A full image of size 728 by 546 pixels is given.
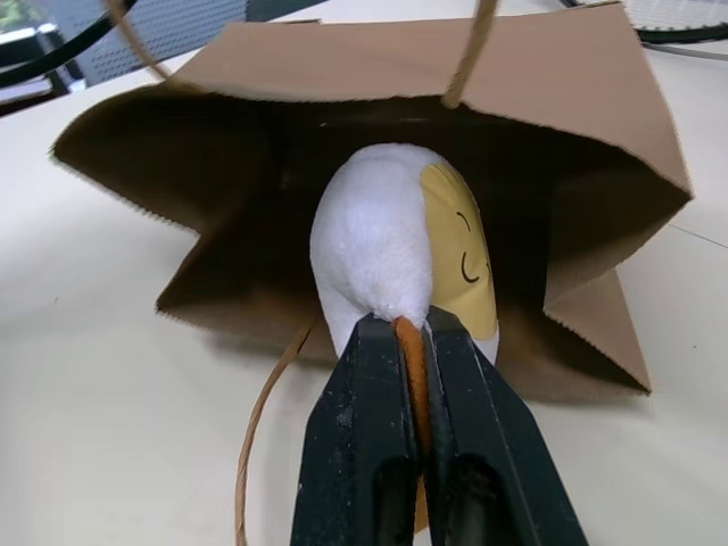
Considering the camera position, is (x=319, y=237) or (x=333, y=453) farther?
(x=319, y=237)

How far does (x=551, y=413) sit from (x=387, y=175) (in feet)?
0.371

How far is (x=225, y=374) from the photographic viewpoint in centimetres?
19.2

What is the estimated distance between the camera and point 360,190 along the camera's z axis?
10.9 centimetres

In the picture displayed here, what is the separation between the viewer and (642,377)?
0.162 metres

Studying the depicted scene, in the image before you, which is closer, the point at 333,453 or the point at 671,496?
the point at 333,453

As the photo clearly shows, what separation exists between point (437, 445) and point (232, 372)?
14.5 cm

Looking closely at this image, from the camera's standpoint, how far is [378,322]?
89mm

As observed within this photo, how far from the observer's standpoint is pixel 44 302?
0.247 meters

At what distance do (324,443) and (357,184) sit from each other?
0.066m

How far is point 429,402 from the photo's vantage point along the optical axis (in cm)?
7.0

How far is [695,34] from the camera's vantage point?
0.375m

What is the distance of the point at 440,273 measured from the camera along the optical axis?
10.9 centimetres

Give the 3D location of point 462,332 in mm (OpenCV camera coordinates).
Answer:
(19, 11, 82)

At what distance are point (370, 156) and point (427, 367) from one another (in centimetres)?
6.4

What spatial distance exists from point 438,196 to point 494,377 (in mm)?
55

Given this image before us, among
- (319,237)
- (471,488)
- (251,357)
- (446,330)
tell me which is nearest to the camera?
(471,488)

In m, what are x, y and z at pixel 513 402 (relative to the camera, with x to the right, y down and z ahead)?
(0.023, 0.019, 0.067)

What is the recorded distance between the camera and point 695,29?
1.234ft

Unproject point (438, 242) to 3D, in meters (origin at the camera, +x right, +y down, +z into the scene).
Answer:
(0.019, -0.007, 0.108)

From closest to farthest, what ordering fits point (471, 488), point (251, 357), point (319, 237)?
1. point (471, 488)
2. point (319, 237)
3. point (251, 357)

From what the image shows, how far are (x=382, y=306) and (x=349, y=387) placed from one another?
2.6cm

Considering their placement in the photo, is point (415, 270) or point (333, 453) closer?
point (333, 453)
